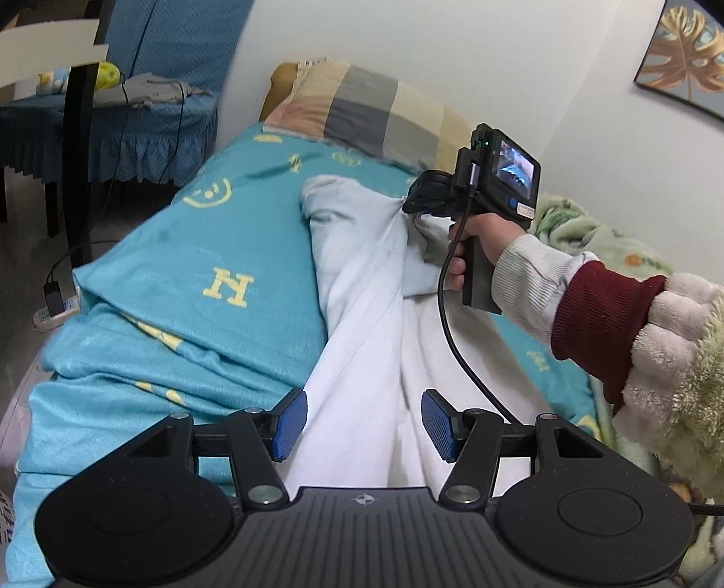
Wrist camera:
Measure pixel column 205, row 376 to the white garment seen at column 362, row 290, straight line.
156 millimetres
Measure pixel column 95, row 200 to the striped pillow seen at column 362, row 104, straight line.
879 millimetres
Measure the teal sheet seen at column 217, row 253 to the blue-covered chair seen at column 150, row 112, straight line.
648 millimetres
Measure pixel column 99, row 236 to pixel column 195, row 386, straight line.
958 millimetres
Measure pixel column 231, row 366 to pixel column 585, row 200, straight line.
1289 millimetres
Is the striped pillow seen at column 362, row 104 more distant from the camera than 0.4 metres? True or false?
True
